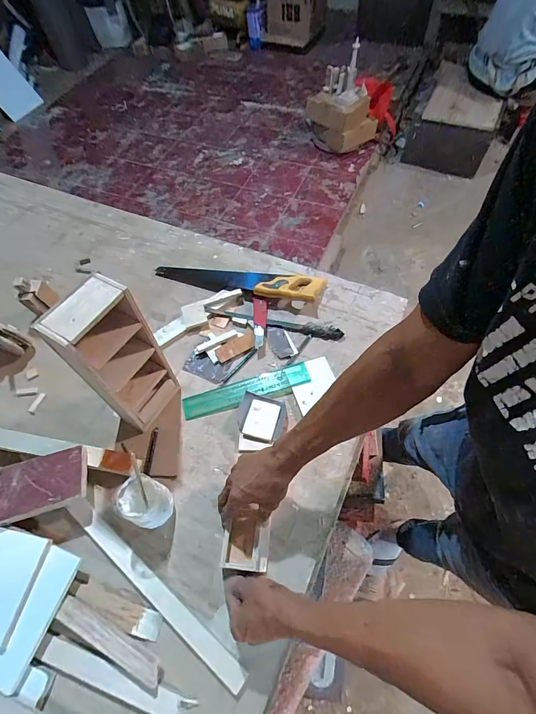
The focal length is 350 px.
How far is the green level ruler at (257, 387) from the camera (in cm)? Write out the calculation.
Opposite edges: (183, 412), (308, 373)
True size parallel to the image plane ~ 25.7 cm
Size in pixels = sqrt((308 - 183)**2 + (412 - 373)**2) = 131 px
Depth = focal length * true size / size in pixels = 350 * 25.7 / 131 = 68.7 cm
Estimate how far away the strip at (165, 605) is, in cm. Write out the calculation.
Opposite edges: (90, 524), (243, 686)
True size parallel to the image plane ~ 32.7 cm
Size in pixels = sqrt((243 - 90)**2 + (686 - 524)**2) = 223 px
Depth = focal length * true size / size in pixels = 350 * 32.7 / 223 = 51.3 cm
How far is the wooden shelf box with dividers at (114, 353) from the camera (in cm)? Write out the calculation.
Opposite edges: (67, 296), (171, 400)
True size parallel to the image plane ~ 23.9 cm
Size in pixels = sqrt((171 - 67)**2 + (400 - 296)**2) = 147 px
Depth = focal length * true size / size in pixels = 350 * 23.9 / 147 = 56.9 cm
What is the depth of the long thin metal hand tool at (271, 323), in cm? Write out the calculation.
Opposite edges: (209, 313), (344, 335)
True size parallel to the image plane ~ 30.2 cm
Size in pixels = sqrt((344 - 209)**2 + (335 - 313)**2) = 137 px
Depth = focal length * true size / size in pixels = 350 * 30.2 / 137 = 77.2 cm
